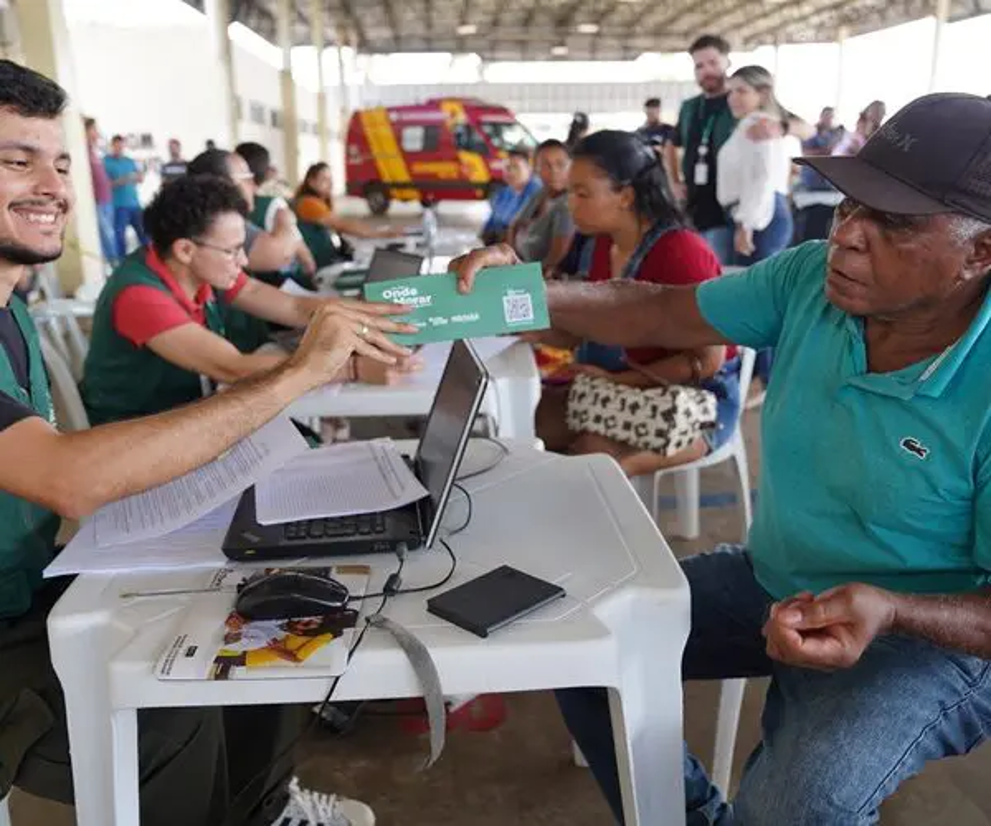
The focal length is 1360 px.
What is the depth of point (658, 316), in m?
2.11
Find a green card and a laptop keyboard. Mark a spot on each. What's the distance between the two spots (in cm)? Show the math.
Green card: pixel (473, 309), depth ≈ 169.4 cm
Laptop keyboard: pixel (334, 527), depth ≈ 165.4 cm
Difference in the image plane ≈ 31.6 cm
Depth difference = 169.4 - 165.4 = 4.0 cm
Distance = √(difference in the image plane² + depth difference²) = √(31.6² + 4.0²) = 31.9 cm
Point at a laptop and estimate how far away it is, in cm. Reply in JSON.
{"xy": [397, 521], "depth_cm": 168.1}
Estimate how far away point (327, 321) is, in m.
1.68
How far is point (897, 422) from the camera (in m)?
1.64
